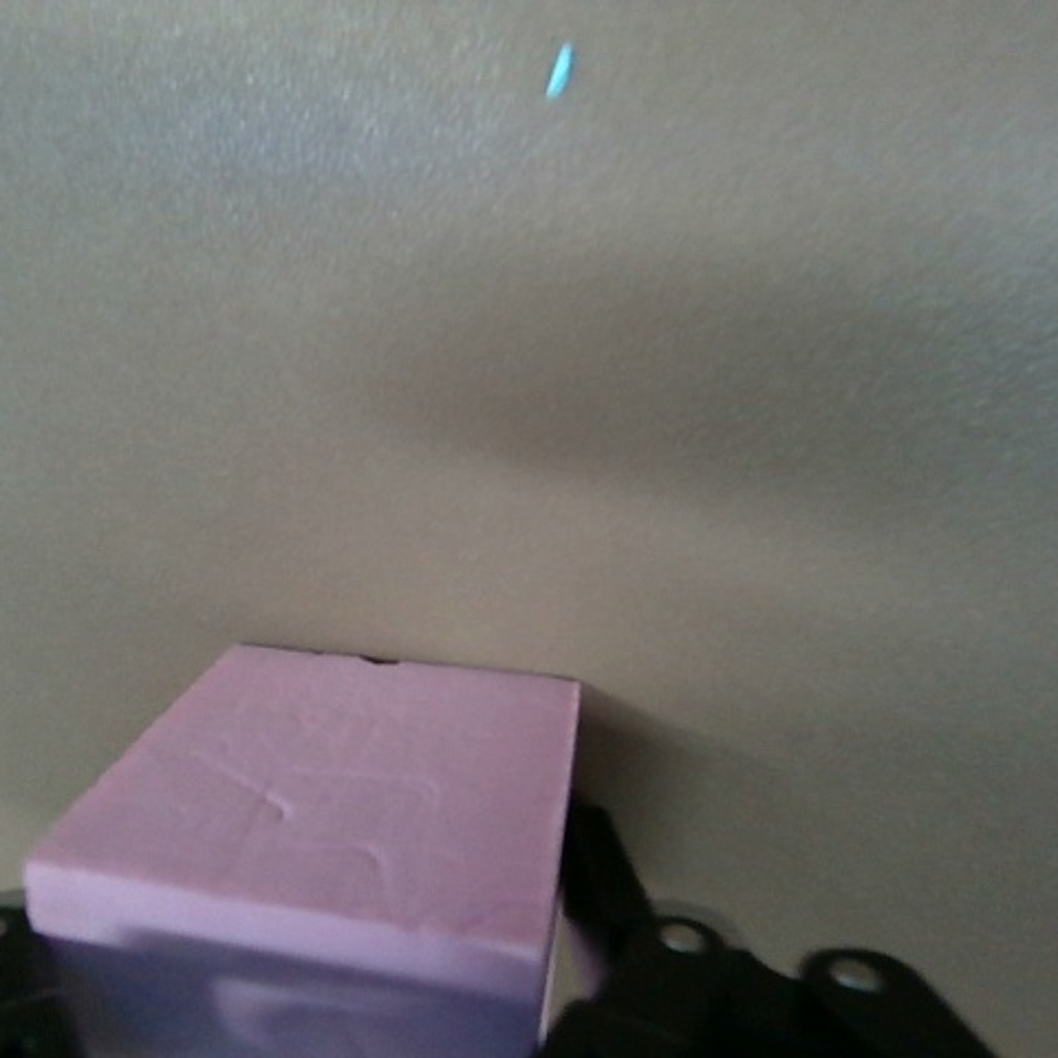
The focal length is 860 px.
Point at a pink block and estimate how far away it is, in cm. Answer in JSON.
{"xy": [309, 869], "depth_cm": 9.9}
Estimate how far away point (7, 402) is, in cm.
14.8
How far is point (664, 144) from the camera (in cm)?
11.3
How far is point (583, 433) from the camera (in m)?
0.128
